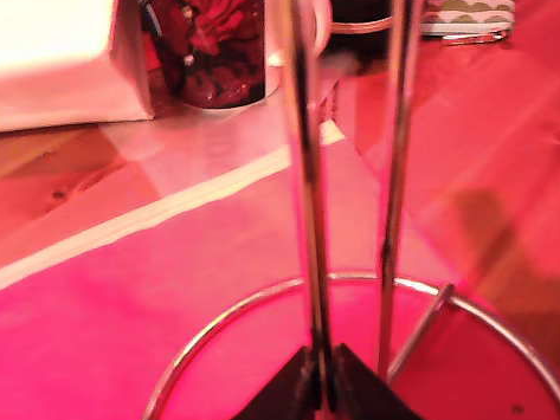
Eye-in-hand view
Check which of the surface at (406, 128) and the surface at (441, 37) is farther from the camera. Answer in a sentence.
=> The surface at (441, 37) is the more distant one.
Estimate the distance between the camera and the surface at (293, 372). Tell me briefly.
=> Somewhere near 4.4 inches.
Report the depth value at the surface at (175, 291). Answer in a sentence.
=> It's about 8.3 inches away.
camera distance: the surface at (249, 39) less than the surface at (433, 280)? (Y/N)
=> N
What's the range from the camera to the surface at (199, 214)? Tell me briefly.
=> Around 9.7 inches.
